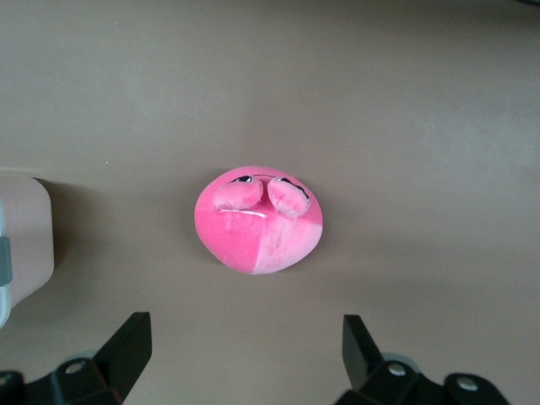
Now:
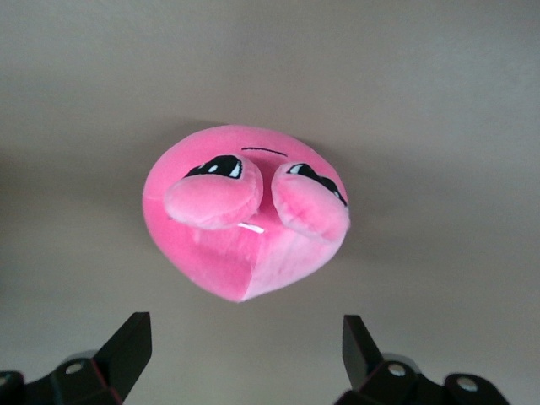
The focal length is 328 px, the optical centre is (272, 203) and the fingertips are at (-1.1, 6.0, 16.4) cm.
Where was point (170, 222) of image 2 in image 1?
[213, 219]
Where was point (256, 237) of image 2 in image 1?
[261, 220]
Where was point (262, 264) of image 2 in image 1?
[265, 236]
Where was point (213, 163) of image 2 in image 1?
[237, 179]
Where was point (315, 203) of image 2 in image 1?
[288, 191]
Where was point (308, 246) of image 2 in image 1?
[293, 230]
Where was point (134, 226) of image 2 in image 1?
[184, 241]
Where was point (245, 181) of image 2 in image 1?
[253, 183]
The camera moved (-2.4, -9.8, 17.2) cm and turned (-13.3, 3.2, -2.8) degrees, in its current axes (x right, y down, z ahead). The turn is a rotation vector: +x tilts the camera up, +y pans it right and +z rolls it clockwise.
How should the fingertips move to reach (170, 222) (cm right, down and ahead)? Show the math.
Same point in image 1: (213, 219)
Lens distortion: small
Corrected for the turn = (213, 219) rotated by (13.3, -3.2, 2.8) degrees = (194, 138)
Shift in y = 138 − 222 = -84 px
Pixels from centre = 138 − 203 = -65 px
Depth = (focal length × move down − pixels from centre × move ahead) / shift = (328 × (-9.8) − (-65) × 17.2) / (-84) = (-3214.4 − (-1118)) / (-84) = -2096.4 / (-84) = 25.0 cm
Right of the camera = (x − centre x) × depth / focal length = (170 − 272) × 25.0 / 328 = -7.8 cm
Down from the camera = (y − centre y) × depth / focal length = (222 − 203) × 25.0 / 328 = 1.4 cm
From the fingertips = (right, down, depth) − fingertips = (-7.8, 1.4, 25.0) − (-1.1, 6.0, 16.4) = (-6.7, -4.6, 8.6) cm
Would closing now pinch that exact spot? no
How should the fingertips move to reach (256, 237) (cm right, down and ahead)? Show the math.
Same point in image 1: (261, 220)
Lens distortion: small
Corrected for the turn = (261, 220) rotated by (13.3, -3.2, 2.8) degrees = (243, 142)
Shift in y = 142 − 237 = -95 px
Pixels from centre = 142 − 203 = -61 px
Depth = (focal length × move down − pixels from centre × move ahead) / shift = (328 × (-9.8) − (-61) × 17.2) / (-95) = (-3214.4 − (-1049.2)) / (-95) = -2165.2 / (-95) = 22.8 cm
Right of the camera = (x − centre x) × depth / focal length = (256 − 272) × 22.8 / 328 = -1.1 cm
Down from the camera = (y − centre y) × depth / focal length = (237 − 203) × 22.8 / 328 = 2.4 cm
From the fingertips = (right, down, depth) − fingertips = (-1.1, 2.4, 22.8) − (-1.1, 6.0, 16.4) = (0.0, -3.6, 6.4) cm
Would closing now pinch that exact spot? no
